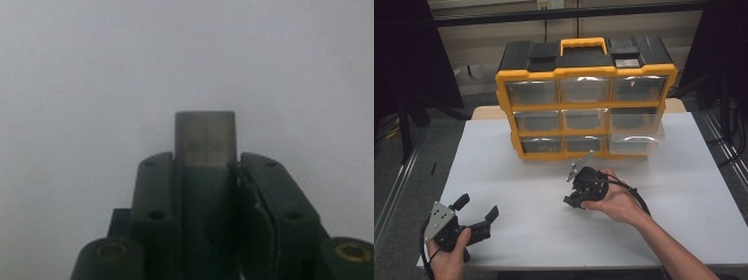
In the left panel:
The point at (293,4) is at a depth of 16.5 centimetres.
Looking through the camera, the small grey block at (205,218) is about 9.1 centimetres away.
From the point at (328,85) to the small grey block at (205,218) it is 8.7 centimetres.
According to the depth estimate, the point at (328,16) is 16.2 centimetres from the camera.
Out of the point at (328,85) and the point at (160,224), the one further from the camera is the point at (328,85).
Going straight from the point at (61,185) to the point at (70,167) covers 0.7 centimetres.
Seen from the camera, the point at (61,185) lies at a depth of 14.8 centimetres.
